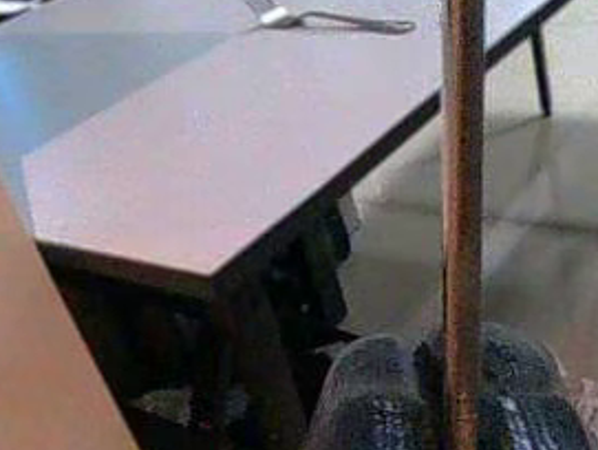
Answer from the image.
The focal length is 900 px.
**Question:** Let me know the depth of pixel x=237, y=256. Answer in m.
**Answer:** 0.470 m

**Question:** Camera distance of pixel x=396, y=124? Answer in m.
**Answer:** 0.579 m

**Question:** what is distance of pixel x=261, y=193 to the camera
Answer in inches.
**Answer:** 20.9 in

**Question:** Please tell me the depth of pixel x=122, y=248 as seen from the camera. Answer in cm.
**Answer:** 50.8 cm

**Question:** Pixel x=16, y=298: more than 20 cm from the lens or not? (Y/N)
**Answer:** Y

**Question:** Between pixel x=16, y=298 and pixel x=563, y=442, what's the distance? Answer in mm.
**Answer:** 484 mm

